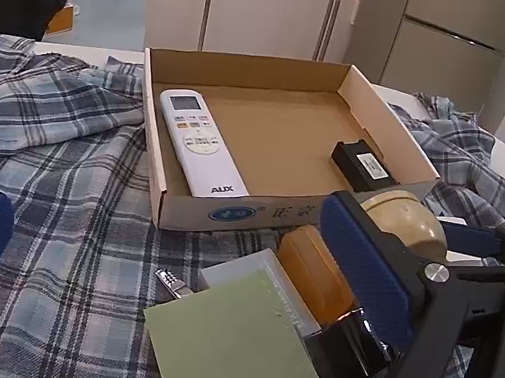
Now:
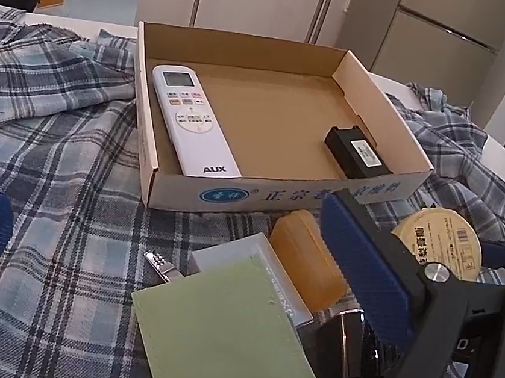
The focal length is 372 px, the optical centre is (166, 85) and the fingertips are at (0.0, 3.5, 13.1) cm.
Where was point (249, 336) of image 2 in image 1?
[257, 347]
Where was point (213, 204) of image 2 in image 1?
[222, 222]
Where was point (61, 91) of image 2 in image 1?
[72, 119]
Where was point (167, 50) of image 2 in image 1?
[174, 74]
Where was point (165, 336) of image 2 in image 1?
[175, 349]
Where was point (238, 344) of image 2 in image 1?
[247, 355]
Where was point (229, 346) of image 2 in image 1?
[238, 357]
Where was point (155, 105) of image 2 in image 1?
[163, 129]
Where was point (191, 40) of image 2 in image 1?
[197, 63]
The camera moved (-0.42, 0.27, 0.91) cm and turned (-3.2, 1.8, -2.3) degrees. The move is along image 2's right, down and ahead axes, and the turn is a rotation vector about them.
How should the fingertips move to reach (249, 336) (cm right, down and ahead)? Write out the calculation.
Match in image 1: (257, 347)
Lens distortion: too large to triangulate
Depth by eye ≈ 14.2 cm
Right of the camera ≈ 3.9 cm
Down from the camera ≈ 11.7 cm
From the fingertips = (right, down, depth) − fingertips = (3.9, 11.7, 14.2) − (0.0, 3.5, 13.1) = (3.9, 8.2, 1.1) cm
Would closing now pinch that exact spot? no
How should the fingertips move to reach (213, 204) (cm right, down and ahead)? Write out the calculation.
Match in image 1: (222, 222)
Lens distortion: too large to triangulate
Depth by eye ≈ 22.7 cm
Right of the camera ≈ 3.0 cm
Down from the camera ≈ 7.6 cm
From the fingertips = (right, down, depth) − fingertips = (3.0, 7.6, 22.7) − (0.0, 3.5, 13.1) = (3.0, 4.1, 9.6) cm
Would closing now pinch that exact spot? no
